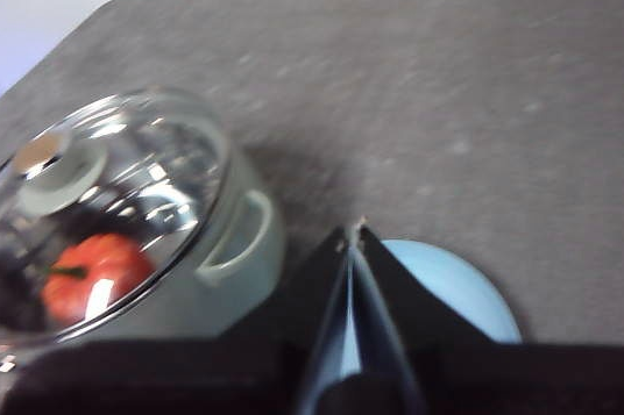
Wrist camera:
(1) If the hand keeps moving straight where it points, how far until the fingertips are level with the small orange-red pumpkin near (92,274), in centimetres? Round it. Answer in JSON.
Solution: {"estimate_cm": 22}
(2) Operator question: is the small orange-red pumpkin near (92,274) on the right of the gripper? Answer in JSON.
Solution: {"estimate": false}
